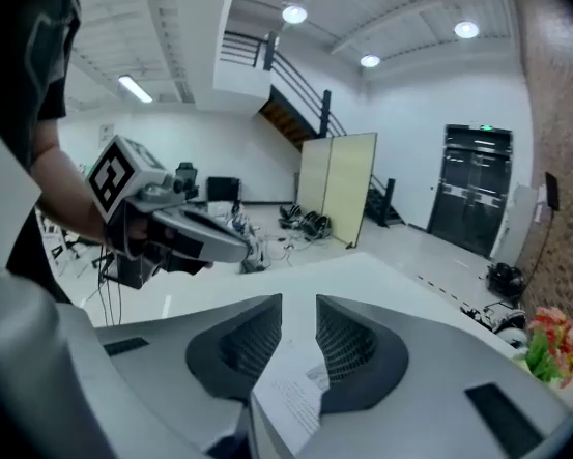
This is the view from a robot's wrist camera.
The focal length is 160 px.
In the depth comparison of the surface at column 255, row 255 and the surface at column 335, row 220, the closer one is the surface at column 255, row 255.
From where the picture was taken, the surface at column 320, row 292 is about 1.3 ft away.
Measured from the camera, the surface at column 286, row 190 is 15.7 ft away.
From the lens, the surface at column 285, row 145 is about 14.1 ft away.
Relative to the camera, the surface at column 265, row 239 sits at a depth of 8.2 ft.
In camera coordinates, the surface at column 196, row 252 has a depth of 0.5 ft.
